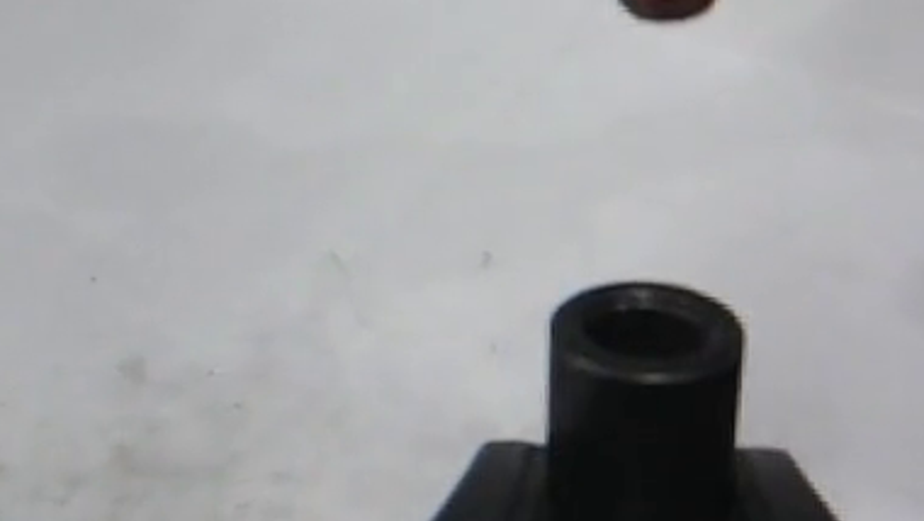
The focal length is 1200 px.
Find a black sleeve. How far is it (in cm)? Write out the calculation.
Position in the image: (645, 473)
Edges: (546, 477), (736, 485)
Span in pixels = √((736 - 546)² + (485 - 477)²) = 190 px
Real span ≈ 1.8 cm
Distance = focal length · real span / span in pixels = 1200 · 1.8 / 190 = 11.4 cm
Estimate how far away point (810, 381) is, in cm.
49.9
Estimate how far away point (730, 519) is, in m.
0.107
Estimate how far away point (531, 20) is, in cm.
76.1
